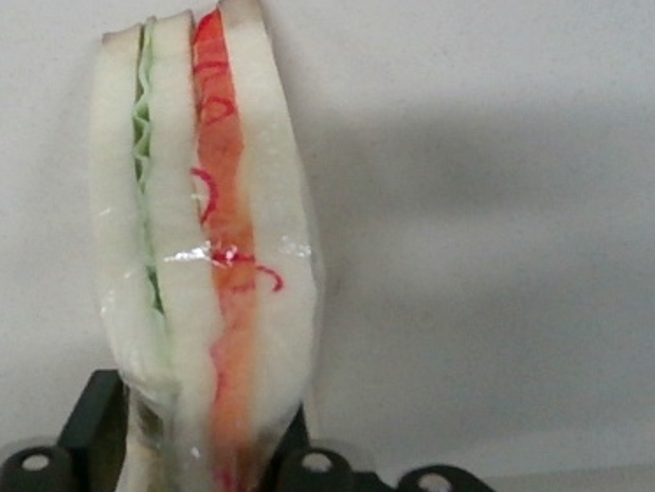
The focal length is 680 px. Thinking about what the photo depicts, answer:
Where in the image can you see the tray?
(559, 21)

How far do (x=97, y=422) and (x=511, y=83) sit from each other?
14.4cm

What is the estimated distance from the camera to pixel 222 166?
0.495 ft

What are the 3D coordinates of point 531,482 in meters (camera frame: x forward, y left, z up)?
(0.242, -0.067, -0.078)

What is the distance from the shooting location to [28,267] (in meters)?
0.208

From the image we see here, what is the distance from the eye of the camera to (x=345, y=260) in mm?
214

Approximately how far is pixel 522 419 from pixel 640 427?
38mm

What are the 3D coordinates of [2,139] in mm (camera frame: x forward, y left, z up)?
(194, 98, 32)

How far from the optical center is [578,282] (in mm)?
221

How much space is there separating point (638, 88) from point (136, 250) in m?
0.150

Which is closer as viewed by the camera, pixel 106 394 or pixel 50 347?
pixel 106 394

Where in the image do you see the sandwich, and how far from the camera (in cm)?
(208,215), 14.7 cm

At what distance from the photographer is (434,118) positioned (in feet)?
0.662

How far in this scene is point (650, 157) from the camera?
210 millimetres

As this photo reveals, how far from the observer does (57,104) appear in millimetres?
192

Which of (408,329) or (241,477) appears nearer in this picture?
(241,477)

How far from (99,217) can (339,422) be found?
117mm

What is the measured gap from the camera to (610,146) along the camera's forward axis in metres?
0.208

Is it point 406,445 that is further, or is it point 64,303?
point 406,445
